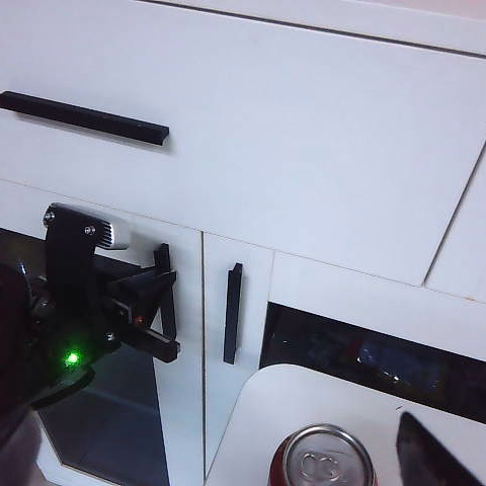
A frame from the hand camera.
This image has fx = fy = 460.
**Question:** which closer to fingertip, the handle at <154, 134> or the can
**Answer:** The can.

